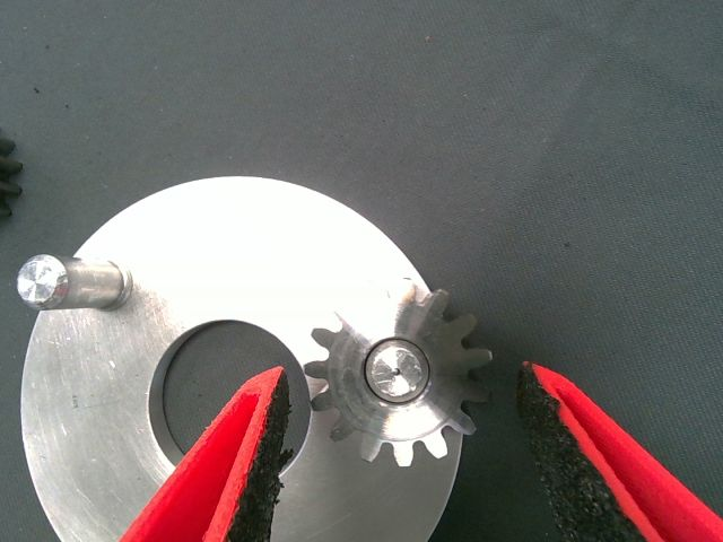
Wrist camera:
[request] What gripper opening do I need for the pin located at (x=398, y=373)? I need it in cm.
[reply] Somewhere near 1.4 centimetres.
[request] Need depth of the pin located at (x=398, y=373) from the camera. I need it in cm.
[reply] Maybe 9.3 centimetres.
